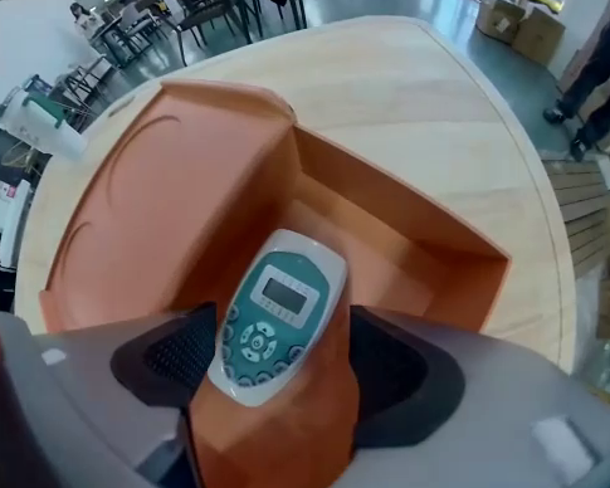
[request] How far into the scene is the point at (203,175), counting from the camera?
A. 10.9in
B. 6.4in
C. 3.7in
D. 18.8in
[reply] C.
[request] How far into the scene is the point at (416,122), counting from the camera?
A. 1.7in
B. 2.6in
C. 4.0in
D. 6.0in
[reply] D.
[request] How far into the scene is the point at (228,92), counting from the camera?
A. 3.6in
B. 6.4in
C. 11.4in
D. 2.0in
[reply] A.
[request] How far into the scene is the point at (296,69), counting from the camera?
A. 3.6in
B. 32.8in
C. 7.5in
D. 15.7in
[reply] C.
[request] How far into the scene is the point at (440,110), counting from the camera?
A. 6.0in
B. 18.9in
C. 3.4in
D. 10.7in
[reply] A.
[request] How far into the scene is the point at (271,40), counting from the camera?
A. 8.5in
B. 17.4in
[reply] A.
